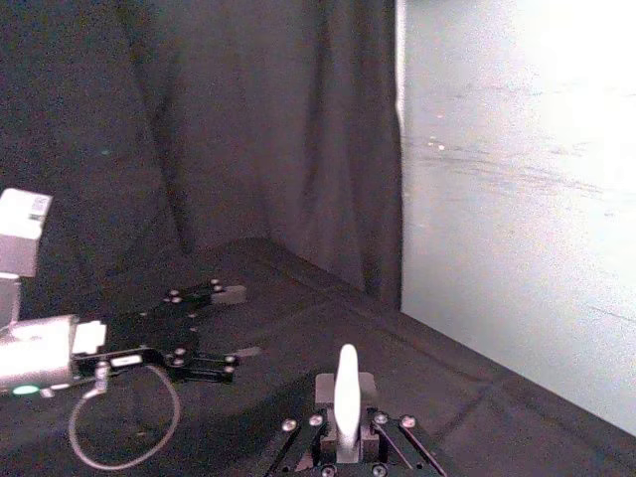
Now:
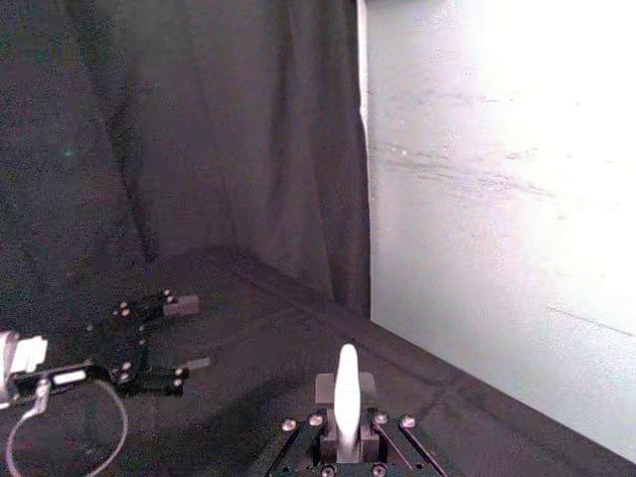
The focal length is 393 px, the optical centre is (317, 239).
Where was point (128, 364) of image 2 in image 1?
[182, 350]
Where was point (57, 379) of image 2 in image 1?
[114, 361]
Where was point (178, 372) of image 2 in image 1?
[229, 359]
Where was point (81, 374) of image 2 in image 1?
[137, 357]
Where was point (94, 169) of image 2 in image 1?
[137, 162]
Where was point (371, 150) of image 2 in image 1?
[406, 145]
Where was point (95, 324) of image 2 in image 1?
[149, 310]
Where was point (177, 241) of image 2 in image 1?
[213, 234]
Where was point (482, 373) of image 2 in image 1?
[518, 372]
